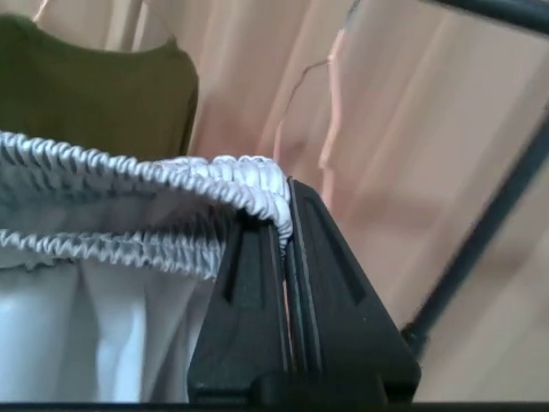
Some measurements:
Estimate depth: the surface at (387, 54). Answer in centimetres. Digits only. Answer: 48.6
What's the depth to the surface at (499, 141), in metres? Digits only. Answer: 0.494
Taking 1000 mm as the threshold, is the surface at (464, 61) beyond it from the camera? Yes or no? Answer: no
